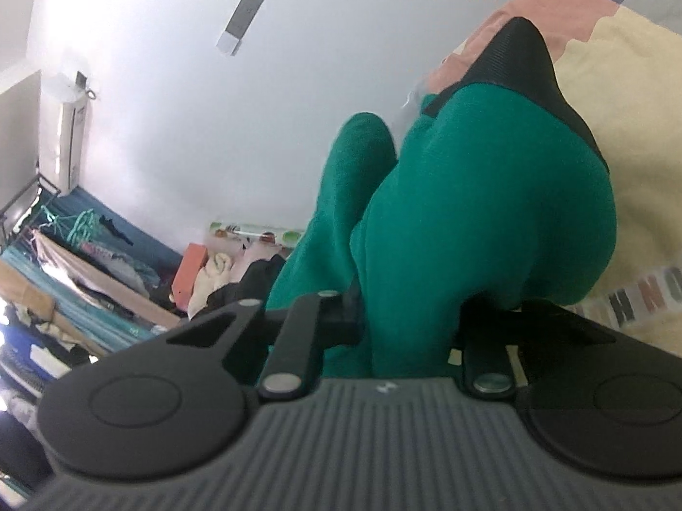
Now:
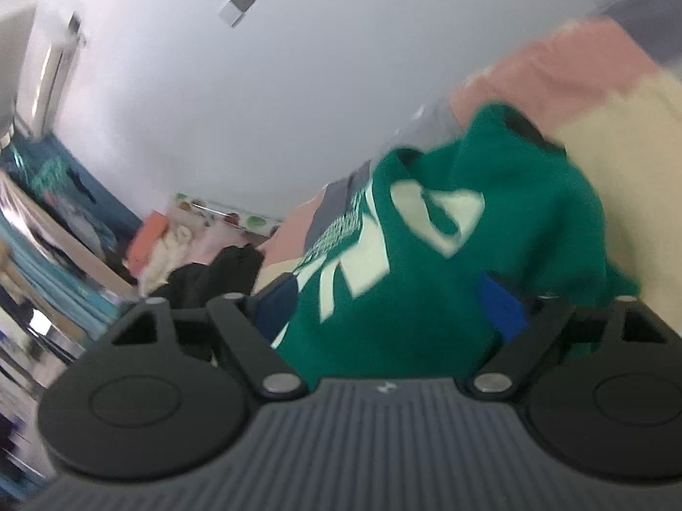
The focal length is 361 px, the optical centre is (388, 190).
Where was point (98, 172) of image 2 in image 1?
[131, 215]
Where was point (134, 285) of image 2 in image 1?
[183, 317]
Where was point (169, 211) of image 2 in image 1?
[206, 241]
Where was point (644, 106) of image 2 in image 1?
[604, 46]
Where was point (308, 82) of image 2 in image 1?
[316, 94]
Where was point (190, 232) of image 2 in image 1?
[229, 257]
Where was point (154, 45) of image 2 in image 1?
[162, 86]
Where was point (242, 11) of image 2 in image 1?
[239, 38]
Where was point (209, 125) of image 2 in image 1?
[230, 152]
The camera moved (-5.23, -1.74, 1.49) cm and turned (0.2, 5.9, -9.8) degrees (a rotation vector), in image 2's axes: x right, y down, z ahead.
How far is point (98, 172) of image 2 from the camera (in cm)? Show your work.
Match in image 1: (131, 215)
Lens distortion: too large to triangulate
Depth ≈ 169.7 cm
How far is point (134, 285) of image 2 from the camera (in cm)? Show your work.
Match in image 1: (183, 317)
Lens distortion: too large to triangulate
Depth ≈ 147.7 cm
